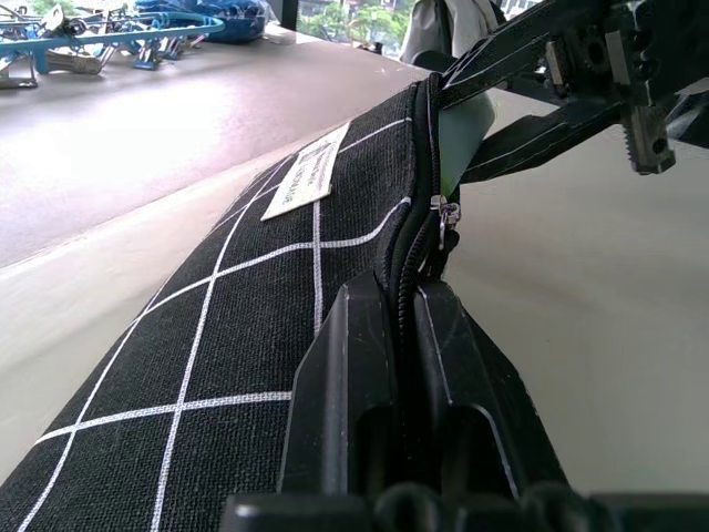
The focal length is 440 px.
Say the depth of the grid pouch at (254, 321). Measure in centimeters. Looks like 12 centimeters.
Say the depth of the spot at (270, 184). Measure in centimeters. Looks like 18 centimeters.
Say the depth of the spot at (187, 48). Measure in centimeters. Looks like 48 centimeters.
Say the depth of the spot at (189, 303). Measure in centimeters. Looks like 13 centimeters.
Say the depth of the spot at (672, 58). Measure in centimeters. Looks like 15 centimeters.
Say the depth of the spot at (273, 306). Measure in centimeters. Looks like 12 centimeters.
